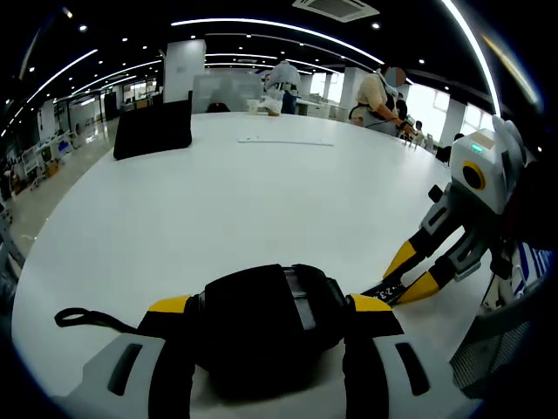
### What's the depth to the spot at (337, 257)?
19.4 cm

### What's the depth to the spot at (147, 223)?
19.5 cm

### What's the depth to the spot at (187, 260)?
16.5 cm

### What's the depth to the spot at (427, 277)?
12.0 cm

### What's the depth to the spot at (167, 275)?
14.7 cm

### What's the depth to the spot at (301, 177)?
33.3 cm

